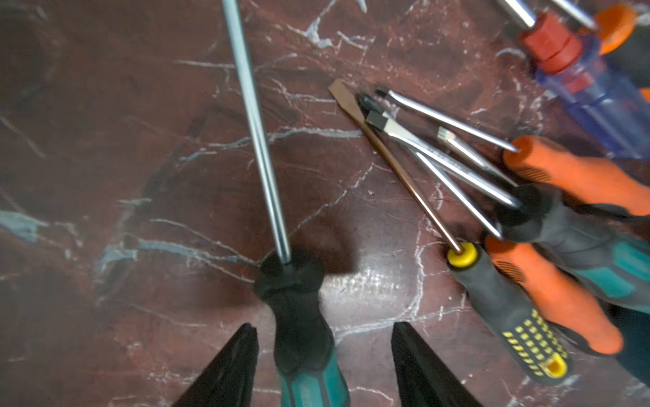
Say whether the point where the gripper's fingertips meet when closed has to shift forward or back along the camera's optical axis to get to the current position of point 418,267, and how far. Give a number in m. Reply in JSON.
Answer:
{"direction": "forward", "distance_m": 0.028}

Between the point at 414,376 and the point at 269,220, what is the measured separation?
0.074 m

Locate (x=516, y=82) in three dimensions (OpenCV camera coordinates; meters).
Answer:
(0.093, -0.054, 0.110)

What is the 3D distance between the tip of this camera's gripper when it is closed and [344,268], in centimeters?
2.9

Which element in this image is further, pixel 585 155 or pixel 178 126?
pixel 585 155

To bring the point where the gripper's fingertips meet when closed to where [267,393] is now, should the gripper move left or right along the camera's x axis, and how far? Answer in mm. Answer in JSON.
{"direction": "left", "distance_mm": 31}

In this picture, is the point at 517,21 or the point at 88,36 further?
the point at 517,21

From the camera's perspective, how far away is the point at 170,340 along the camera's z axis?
105 mm

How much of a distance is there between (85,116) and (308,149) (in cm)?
8.0

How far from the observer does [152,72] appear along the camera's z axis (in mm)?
81

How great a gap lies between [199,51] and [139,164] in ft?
0.150

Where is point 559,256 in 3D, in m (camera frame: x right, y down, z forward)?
(0.108, 0.023, 0.104)

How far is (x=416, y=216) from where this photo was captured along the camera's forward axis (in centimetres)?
11.6

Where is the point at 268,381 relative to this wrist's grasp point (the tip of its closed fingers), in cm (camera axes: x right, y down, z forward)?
(-3.0, 3.9, 2.6)

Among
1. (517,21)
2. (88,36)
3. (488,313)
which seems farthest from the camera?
(488,313)

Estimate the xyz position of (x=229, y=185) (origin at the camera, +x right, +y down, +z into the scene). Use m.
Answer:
(-0.040, -0.007, 0.095)

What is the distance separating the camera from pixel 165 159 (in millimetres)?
88

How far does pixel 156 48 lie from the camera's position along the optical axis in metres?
0.080

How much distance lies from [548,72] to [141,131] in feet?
0.564

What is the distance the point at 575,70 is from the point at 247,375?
0.567 ft

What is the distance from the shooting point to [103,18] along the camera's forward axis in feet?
0.247

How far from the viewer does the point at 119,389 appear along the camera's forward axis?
0.106 meters

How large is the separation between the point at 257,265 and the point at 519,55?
0.153 m

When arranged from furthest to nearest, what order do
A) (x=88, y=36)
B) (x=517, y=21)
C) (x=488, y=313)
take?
(x=488, y=313)
(x=517, y=21)
(x=88, y=36)

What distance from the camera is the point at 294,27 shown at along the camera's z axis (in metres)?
0.086

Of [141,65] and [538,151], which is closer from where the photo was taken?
[141,65]

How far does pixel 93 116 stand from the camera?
0.265 feet
